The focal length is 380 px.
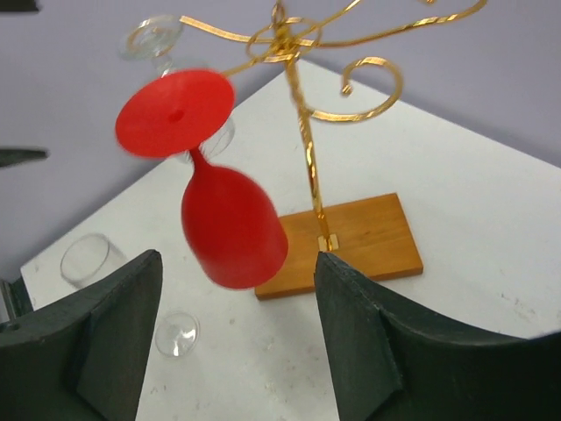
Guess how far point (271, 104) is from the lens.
approximately 76.1 centimeters
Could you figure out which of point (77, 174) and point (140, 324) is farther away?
point (77, 174)
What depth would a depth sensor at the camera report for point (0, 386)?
approximately 4.9 centimeters
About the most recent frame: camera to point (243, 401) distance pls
approximately 44.2 centimeters
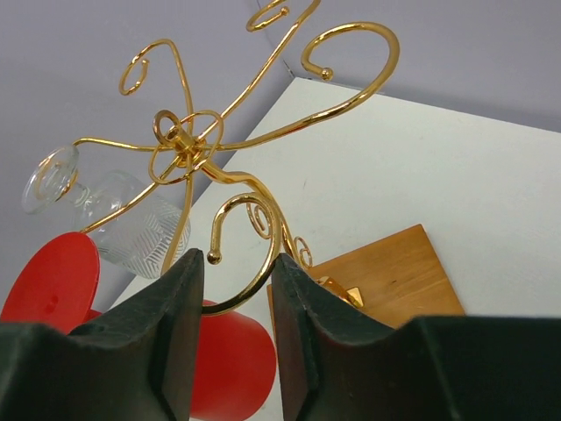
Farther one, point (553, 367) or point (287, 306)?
point (287, 306)
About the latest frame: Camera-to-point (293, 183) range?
approximately 61.9 centimeters
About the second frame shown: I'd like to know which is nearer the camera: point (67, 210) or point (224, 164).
point (67, 210)
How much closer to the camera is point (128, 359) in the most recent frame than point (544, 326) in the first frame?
38.5 centimeters
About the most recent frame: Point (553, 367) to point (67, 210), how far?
approximately 66.0 centimeters
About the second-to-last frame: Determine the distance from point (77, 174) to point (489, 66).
approximately 66.2 centimeters
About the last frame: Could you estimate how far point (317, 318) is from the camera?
approximately 8.1 centimeters
